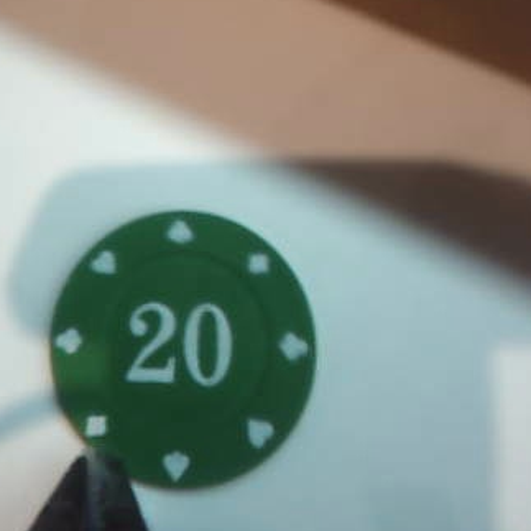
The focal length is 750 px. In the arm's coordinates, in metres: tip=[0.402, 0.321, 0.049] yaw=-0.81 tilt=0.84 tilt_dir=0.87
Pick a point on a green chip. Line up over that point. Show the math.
Green chip: at (184, 332)
Where the gripper would land: (114, 454)
Gap right in the image ≈ 0.009 m
Gap up in the image ≈ 0.017 m
Image right, in the arm's axes = (cos(yaw), sin(yaw)) = (cos(-0.81), sin(-0.81)) = (0.689, -0.724)
Image up, in the arm's axes = (-sin(yaw), cos(yaw)) = (0.724, 0.689)
Move = gap right * image right + gap up * image up = 0.009 * (0.689, -0.724) + 0.017 * (0.724, 0.689) = (0.019, 0.005) m
New position = tip + move = (0.402, 0.321) + (0.019, 0.005) = (0.421, 0.326) m
Distance to move = sqrt(0.019^2 + 0.005^2) = 0.01965 m
Lined up already (within 0.02 m)? 0.01965 < 0.02, so yes
